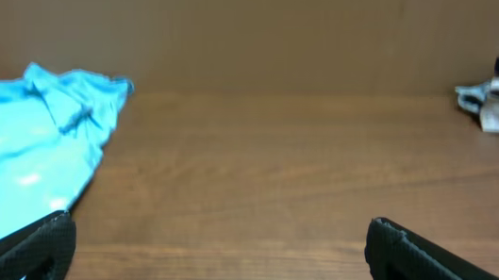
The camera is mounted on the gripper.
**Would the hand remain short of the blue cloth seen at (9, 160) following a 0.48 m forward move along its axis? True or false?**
False.

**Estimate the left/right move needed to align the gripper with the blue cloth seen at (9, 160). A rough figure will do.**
Left by 0.25 m.

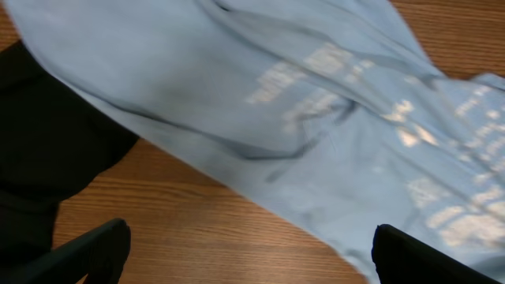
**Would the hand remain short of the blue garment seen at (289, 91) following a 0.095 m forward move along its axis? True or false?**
True.

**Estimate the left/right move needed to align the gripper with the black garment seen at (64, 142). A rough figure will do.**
Left by 0.18 m.

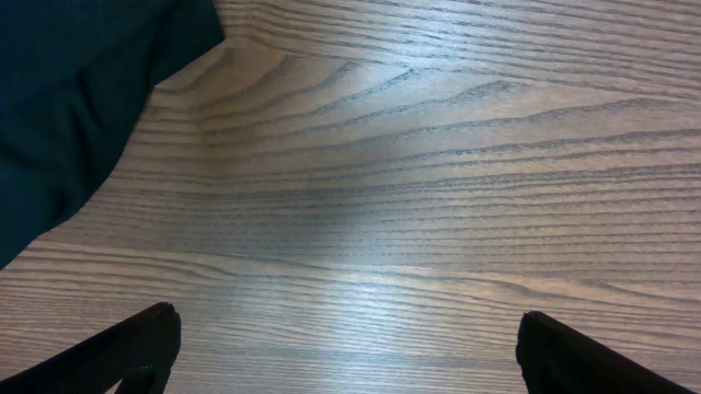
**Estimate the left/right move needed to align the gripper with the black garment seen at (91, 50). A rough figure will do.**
Left by 0.12 m.

